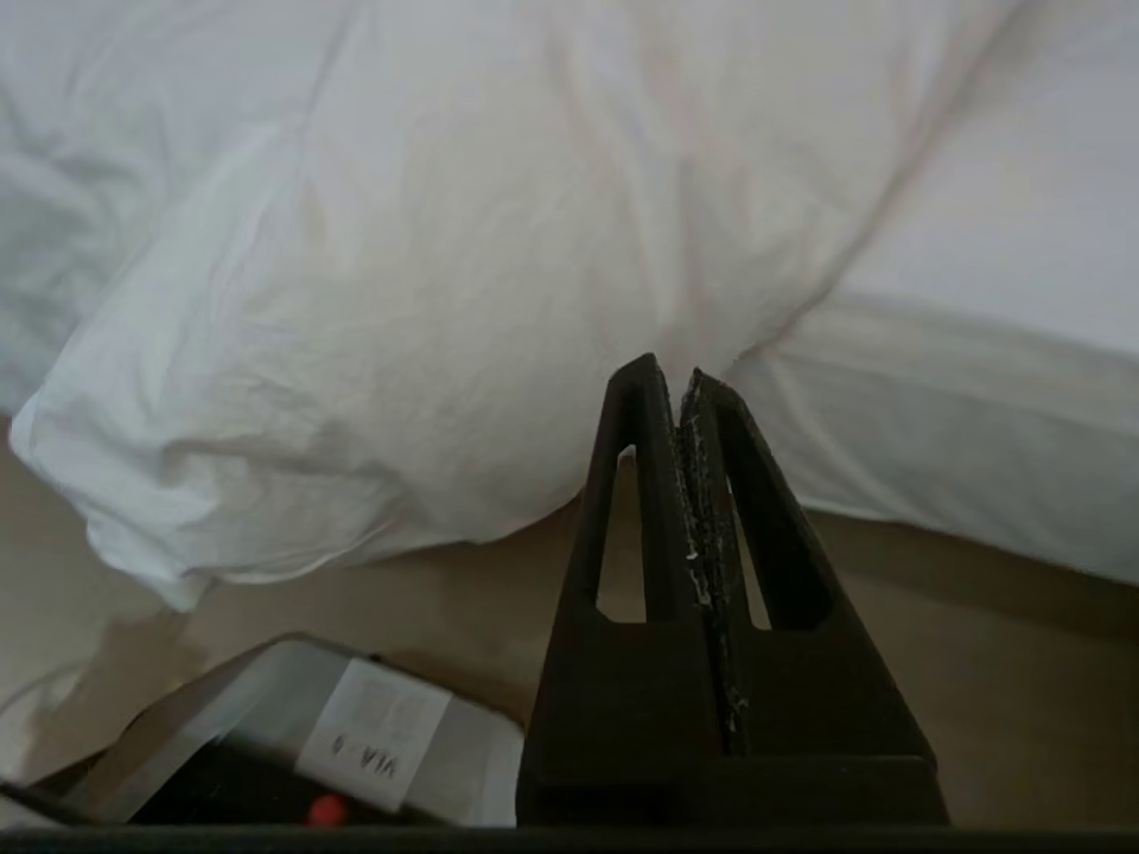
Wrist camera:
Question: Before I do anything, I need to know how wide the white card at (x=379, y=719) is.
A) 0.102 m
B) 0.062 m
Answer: A)

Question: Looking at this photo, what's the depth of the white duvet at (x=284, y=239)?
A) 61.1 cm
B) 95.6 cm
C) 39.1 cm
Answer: C)

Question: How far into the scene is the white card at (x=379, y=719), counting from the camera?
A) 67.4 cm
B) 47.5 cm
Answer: A)

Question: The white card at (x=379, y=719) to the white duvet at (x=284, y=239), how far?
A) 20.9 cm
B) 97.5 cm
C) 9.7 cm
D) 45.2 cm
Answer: D)

